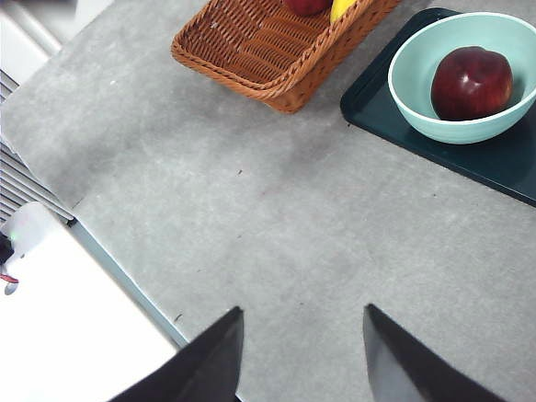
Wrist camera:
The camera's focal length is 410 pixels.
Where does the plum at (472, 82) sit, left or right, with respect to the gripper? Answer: Right.
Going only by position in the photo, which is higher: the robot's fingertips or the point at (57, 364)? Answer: The robot's fingertips.
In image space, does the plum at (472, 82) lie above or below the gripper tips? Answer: Above.
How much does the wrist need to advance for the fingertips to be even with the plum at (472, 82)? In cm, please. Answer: ~23.6 cm.
